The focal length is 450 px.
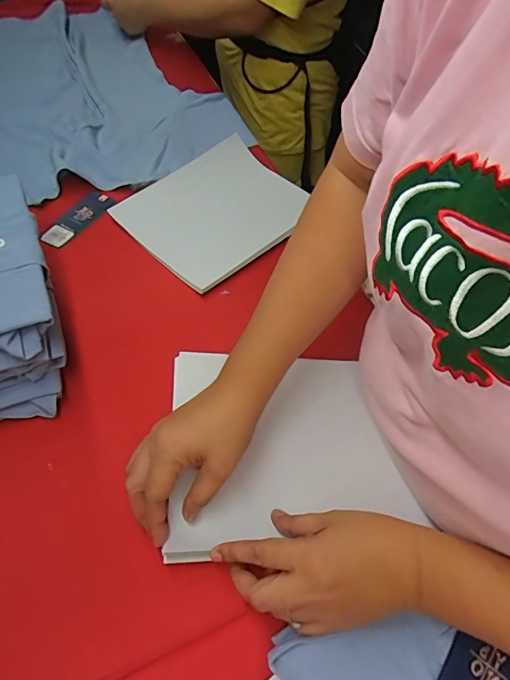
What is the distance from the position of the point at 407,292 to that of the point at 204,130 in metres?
0.692

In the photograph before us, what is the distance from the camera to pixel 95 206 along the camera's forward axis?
2.189 ft

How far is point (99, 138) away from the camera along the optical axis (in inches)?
29.66

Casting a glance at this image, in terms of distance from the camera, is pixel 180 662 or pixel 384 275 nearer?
pixel 384 275

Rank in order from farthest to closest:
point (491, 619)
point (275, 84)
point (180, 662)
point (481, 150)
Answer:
point (275, 84) > point (180, 662) > point (491, 619) > point (481, 150)

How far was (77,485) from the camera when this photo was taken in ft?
1.485

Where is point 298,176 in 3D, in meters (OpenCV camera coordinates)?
(0.107, -0.402, 1.105)

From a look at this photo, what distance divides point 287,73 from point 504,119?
88.0cm

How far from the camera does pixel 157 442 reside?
38.3cm

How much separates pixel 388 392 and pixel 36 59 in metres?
0.897

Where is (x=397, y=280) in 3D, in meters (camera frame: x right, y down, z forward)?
(0.078, -0.032, 0.245)

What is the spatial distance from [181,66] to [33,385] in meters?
0.854

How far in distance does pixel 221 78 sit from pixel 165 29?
0.608 ft

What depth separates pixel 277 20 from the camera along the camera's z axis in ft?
2.713

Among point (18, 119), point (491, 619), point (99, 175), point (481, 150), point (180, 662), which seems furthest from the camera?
point (18, 119)

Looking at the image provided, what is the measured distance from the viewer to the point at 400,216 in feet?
0.777

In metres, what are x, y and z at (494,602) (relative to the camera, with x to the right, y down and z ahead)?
(0.160, 0.175, 0.298)

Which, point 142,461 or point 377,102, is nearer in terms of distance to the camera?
point 377,102

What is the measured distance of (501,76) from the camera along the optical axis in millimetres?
181

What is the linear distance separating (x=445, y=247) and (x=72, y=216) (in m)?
0.582

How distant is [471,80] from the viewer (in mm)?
189

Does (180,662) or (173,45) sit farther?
(173,45)

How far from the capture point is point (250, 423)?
406 millimetres
